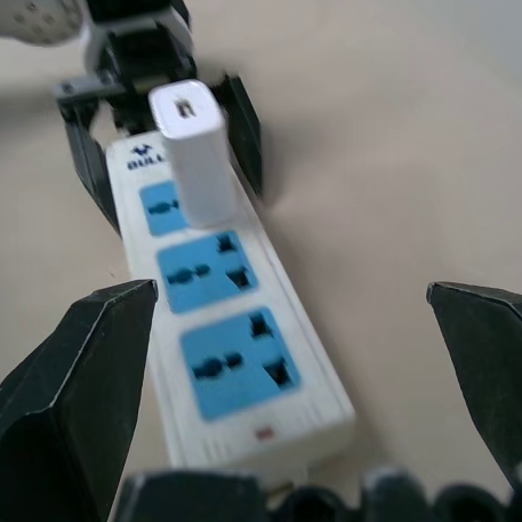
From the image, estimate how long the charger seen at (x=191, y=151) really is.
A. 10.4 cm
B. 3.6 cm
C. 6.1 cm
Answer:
C.
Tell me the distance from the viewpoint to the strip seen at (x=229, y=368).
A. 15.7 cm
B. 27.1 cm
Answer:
A.
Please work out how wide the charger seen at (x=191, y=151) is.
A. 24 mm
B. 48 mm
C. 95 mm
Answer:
A.
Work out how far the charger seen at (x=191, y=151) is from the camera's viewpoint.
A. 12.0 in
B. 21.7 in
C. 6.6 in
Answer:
C.
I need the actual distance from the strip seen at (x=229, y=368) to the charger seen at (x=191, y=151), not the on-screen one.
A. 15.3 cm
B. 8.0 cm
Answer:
B.
